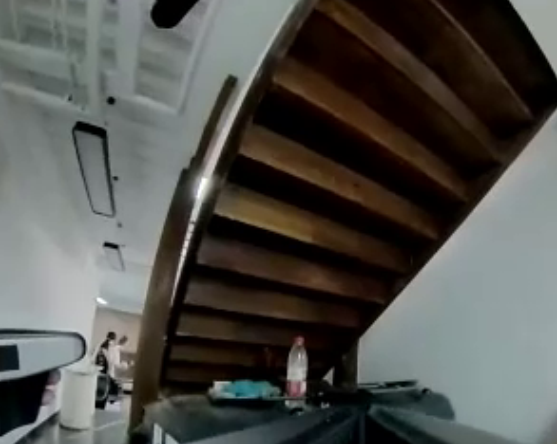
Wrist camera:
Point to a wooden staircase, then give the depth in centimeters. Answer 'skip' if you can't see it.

x=326, y=171, 121 centimeters

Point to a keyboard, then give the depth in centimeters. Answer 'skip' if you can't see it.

skip

